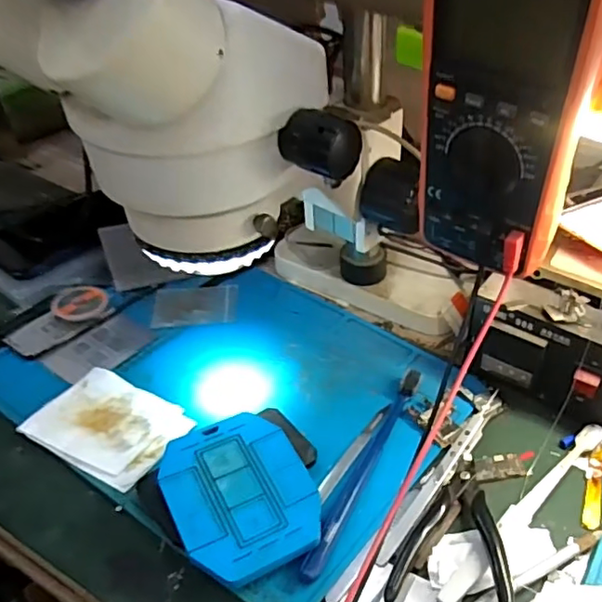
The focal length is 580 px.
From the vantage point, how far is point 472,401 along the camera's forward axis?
17.46 inches

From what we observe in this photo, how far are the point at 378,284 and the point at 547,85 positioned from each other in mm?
290

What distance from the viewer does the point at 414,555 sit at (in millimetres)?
345

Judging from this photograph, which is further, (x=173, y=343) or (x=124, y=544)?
(x=173, y=343)

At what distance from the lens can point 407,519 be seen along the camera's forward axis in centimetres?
36.7

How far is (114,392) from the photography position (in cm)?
48.0

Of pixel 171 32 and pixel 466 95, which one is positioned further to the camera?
pixel 466 95

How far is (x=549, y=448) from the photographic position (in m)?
0.407

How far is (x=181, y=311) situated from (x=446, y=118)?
0.307 meters

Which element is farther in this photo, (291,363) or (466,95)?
(291,363)

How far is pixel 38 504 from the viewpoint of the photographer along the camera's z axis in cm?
40.9

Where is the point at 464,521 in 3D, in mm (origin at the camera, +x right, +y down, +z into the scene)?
(109, 149, 367)

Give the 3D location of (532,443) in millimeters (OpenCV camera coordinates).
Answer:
(175, 107, 411)

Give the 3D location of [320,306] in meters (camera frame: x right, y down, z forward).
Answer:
(0.021, 0.006, 0.550)

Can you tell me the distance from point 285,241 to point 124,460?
261 millimetres

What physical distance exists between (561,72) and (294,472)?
28.0 centimetres

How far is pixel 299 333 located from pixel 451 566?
0.246 m

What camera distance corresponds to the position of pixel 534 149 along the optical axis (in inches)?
11.74

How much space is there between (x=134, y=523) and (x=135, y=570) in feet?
0.111

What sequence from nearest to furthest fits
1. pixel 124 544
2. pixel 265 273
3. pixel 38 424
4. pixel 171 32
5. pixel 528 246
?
pixel 171 32
pixel 528 246
pixel 124 544
pixel 38 424
pixel 265 273

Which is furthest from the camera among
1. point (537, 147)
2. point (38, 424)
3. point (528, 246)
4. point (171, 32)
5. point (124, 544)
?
point (38, 424)

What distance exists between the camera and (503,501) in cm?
37.3

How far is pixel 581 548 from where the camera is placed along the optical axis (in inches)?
13.41
